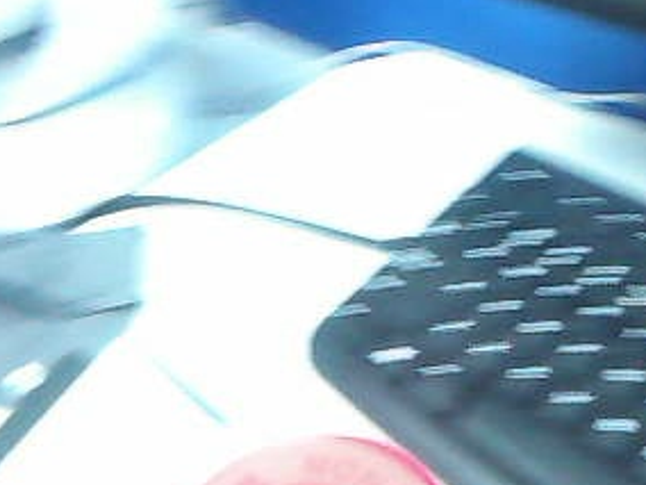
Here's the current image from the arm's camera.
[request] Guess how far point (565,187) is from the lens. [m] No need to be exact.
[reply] 0.42 m
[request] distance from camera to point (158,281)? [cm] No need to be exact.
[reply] 46 cm
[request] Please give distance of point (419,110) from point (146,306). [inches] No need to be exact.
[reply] 7 in
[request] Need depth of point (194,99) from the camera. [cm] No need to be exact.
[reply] 65 cm
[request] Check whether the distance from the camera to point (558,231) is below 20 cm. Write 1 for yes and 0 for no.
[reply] 0
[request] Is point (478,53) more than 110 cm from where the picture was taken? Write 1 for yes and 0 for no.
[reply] 0
